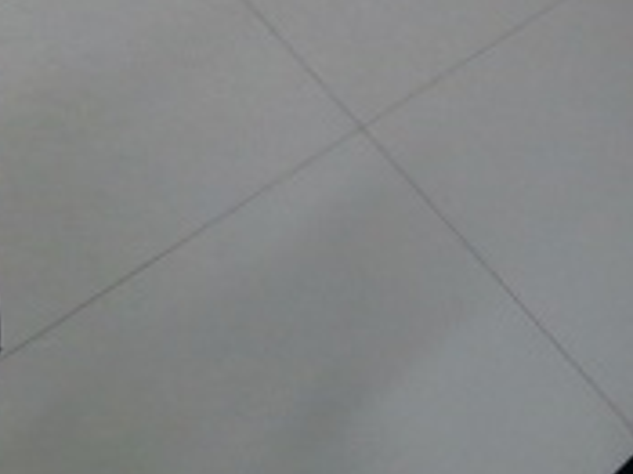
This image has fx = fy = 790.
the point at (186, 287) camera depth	19 cm
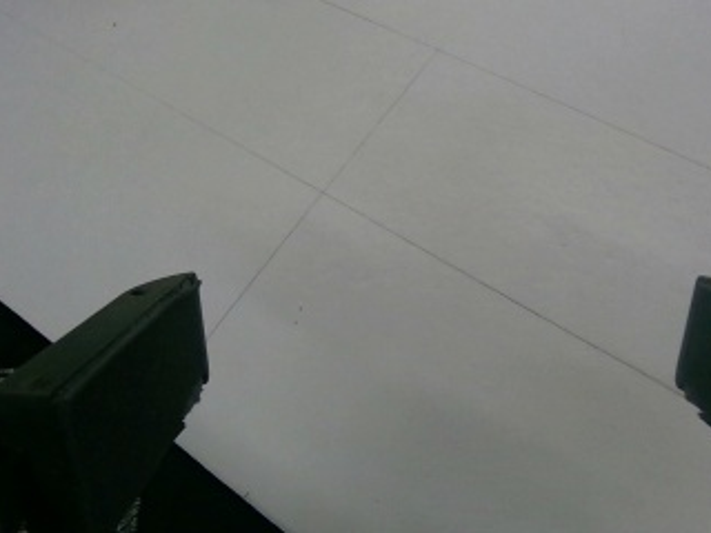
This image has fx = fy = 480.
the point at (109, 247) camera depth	21 cm
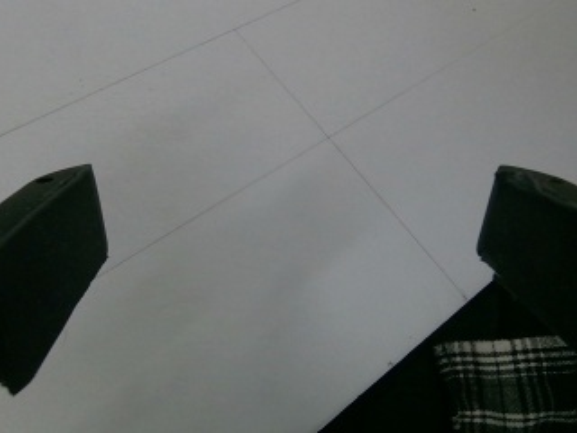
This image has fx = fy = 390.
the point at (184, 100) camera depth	21 cm
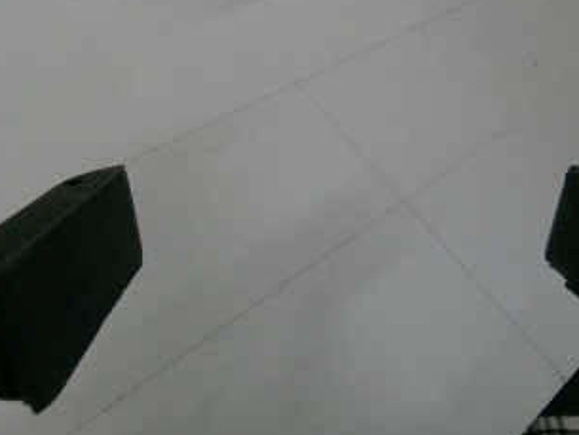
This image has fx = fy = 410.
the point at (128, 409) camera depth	16 cm
